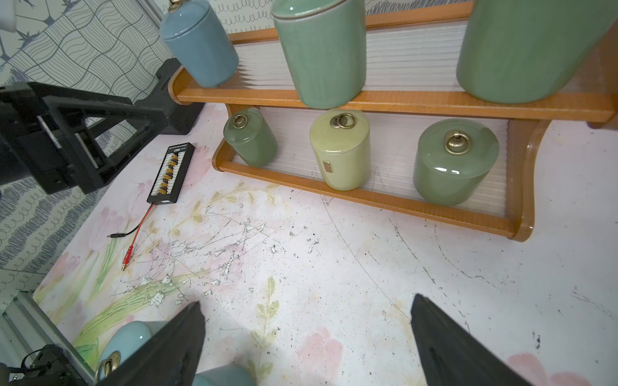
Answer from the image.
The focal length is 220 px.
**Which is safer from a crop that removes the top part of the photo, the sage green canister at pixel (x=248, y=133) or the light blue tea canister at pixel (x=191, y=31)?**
The sage green canister

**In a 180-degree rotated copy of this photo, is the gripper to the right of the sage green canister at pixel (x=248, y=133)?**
No

